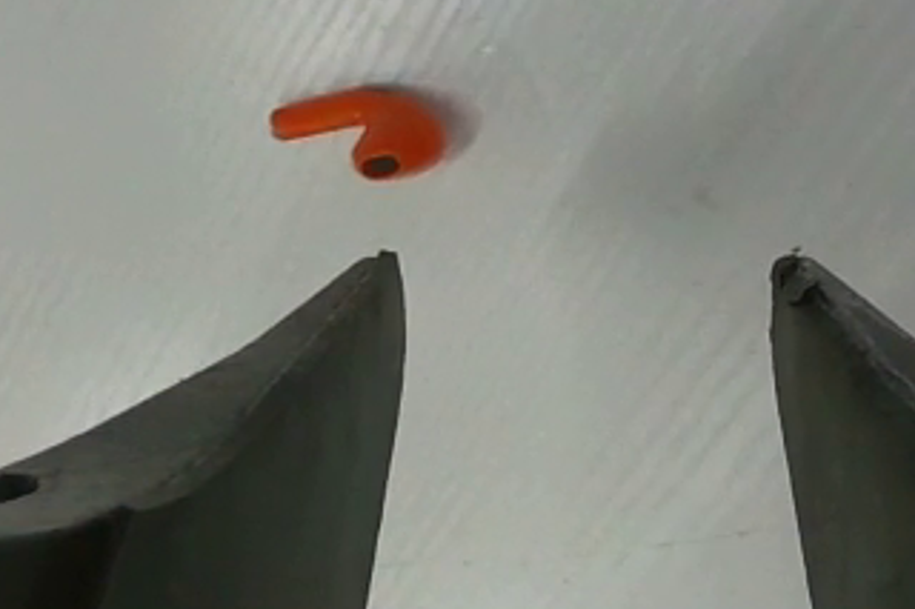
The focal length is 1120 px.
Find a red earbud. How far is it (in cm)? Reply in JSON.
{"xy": [407, 135], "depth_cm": 18.5}
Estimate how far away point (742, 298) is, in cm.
19.0
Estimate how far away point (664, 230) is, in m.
0.189
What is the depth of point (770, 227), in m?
0.185
